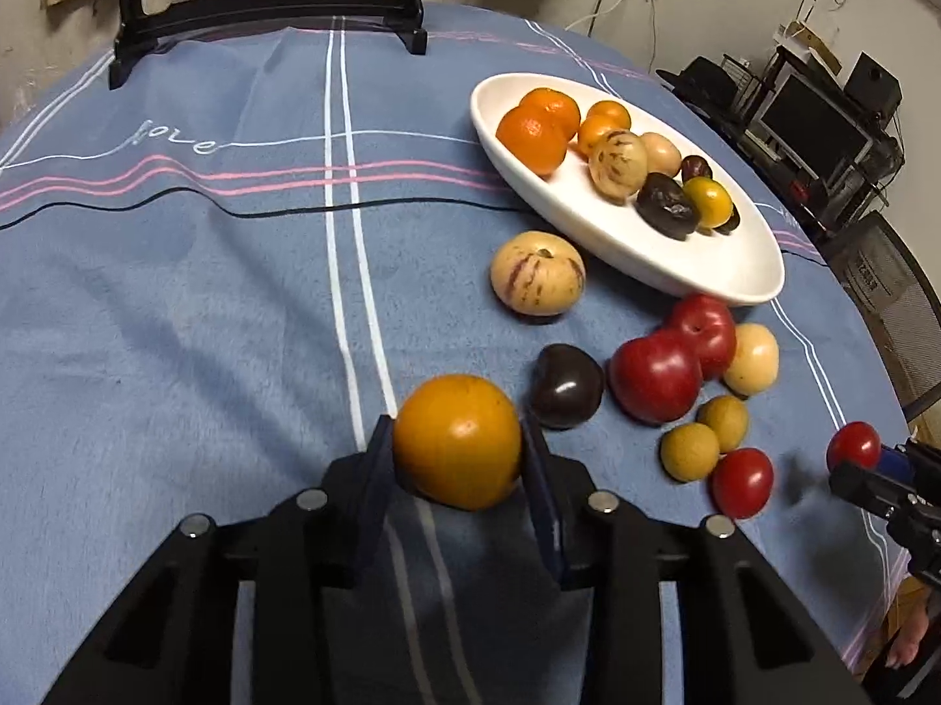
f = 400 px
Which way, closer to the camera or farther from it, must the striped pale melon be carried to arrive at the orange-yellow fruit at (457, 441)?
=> closer
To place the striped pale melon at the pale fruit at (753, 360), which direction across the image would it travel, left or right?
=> right
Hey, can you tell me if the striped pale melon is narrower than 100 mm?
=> Yes.
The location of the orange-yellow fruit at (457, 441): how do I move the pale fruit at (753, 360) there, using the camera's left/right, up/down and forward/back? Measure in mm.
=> left by 148; down by 11; back by 62
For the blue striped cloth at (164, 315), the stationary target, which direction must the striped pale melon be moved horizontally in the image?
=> left
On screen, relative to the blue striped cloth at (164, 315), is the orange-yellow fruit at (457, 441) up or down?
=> down
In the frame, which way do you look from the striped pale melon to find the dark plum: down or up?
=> down
